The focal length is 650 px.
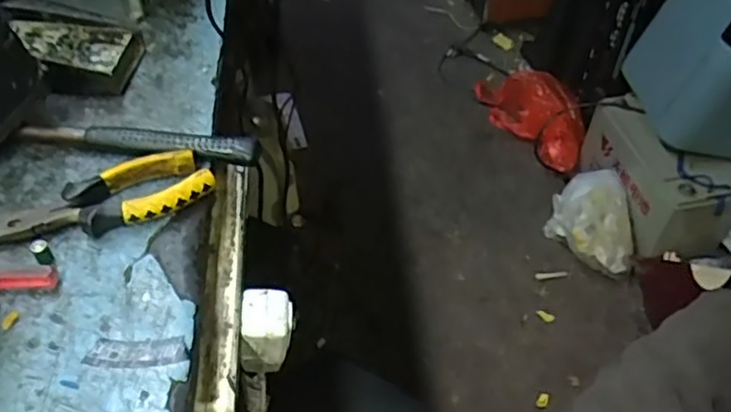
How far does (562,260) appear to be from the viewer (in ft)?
4.71

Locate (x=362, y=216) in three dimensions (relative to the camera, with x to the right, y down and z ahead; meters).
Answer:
(-0.007, 0.024, 1.478)

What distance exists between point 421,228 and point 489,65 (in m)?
0.72

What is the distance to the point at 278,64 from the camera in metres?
1.58

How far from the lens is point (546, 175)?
154.3 cm

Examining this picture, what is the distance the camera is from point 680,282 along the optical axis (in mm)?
1270

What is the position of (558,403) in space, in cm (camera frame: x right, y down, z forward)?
(36.3, 37.2, 123.6)

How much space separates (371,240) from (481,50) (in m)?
0.83

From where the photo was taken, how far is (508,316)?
4.423 feet

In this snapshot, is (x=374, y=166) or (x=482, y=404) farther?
(x=374, y=166)

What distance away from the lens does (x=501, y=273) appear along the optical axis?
1.42 m

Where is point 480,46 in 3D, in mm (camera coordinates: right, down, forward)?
(347, -481, 1980)

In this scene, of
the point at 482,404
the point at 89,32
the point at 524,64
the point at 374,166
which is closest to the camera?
the point at 89,32

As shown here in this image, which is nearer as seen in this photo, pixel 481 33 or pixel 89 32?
pixel 89 32

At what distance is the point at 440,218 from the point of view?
151.6cm

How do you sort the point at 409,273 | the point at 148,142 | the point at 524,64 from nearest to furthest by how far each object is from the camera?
the point at 148,142, the point at 409,273, the point at 524,64

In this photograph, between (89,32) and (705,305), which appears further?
(89,32)

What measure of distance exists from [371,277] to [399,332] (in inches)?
5.31

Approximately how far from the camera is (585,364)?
129.2 cm

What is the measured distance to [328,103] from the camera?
1688 millimetres

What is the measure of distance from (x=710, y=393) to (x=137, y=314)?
32.2cm

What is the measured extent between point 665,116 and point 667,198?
16.6cm

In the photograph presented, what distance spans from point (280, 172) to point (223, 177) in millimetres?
819
